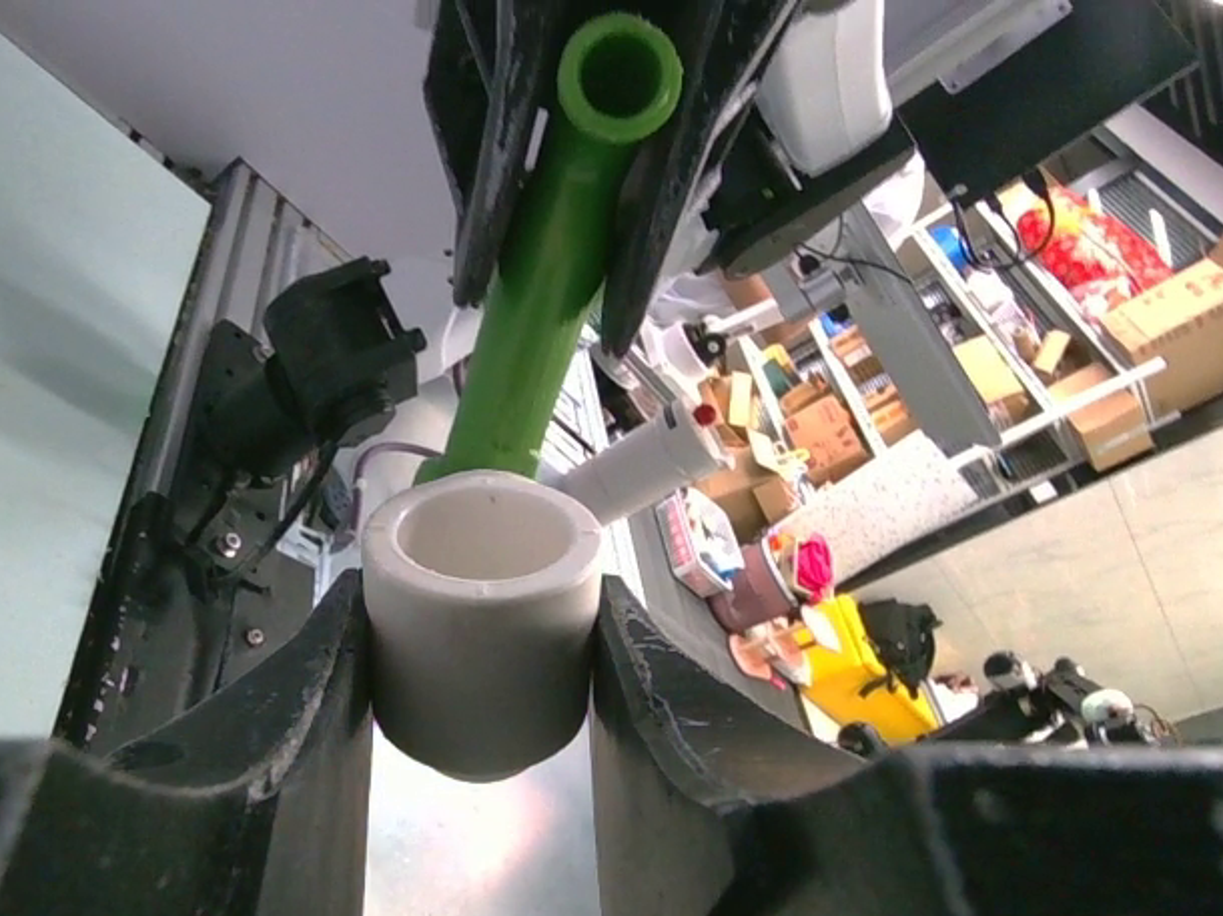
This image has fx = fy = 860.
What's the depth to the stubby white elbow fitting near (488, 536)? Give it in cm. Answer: 13.1
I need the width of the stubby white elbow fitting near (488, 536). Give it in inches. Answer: 1.1
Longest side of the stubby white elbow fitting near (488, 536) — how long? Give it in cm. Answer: 4.5
